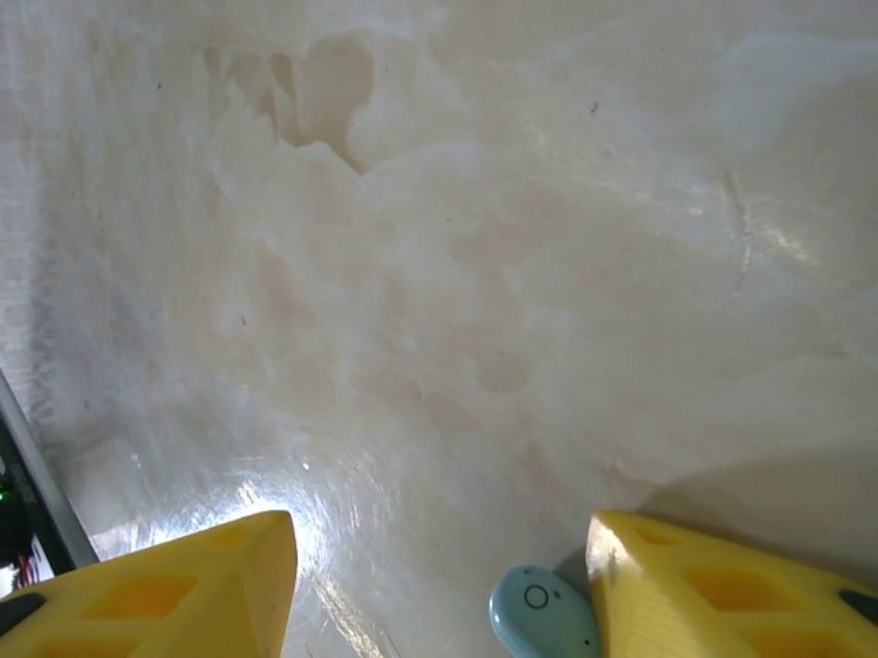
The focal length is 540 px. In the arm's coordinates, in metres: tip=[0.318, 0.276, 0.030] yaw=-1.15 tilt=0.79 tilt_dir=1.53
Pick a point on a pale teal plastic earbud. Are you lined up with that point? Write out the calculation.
Pale teal plastic earbud: pixel (541, 617)
Going straight down, the gripper lands at: (504, 504)
Offset right in the picture ≈ 0.015 m
Offset up in the picture ≈ -0.012 m
Picture right, in the arm's axes = (cos(yaw), sin(yaw)) = (cos(-1.15), sin(-1.15)) = (0.408, -0.913)
Picture up, in the arm's axes = (-sin(yaw), cos(yaw)) = (0.913, 0.408)
Move = offset right × picture right + offset up × picture up = 0.015 × (0.408, -0.913) + (-0.012) × (0.913, 0.408) = (-0.005, -0.019) m
New position = tip + move = (0.318, 0.276) + (-0.005, -0.019) = (0.313, 0.257) m
Distance to move = √((-0.005)² + (-0.019)²) = 0.01965 m
Lined up (within 0.02 m)? 0.01965 < 0.02, so yes
